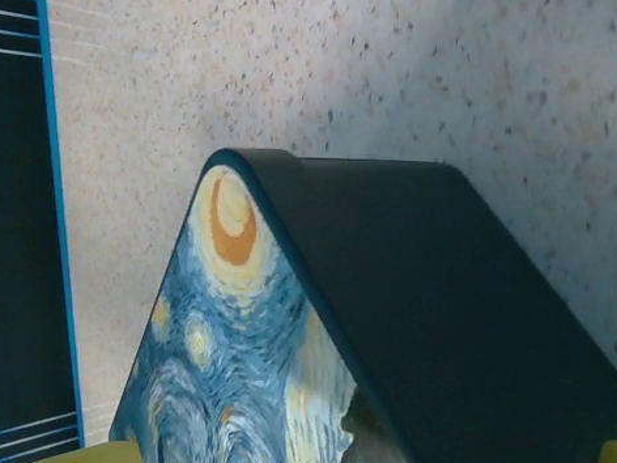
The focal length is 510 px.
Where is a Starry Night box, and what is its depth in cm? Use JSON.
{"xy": [366, 398], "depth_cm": 8.7}
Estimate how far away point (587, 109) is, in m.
0.12
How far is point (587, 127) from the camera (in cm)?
12.6
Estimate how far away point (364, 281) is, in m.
0.10
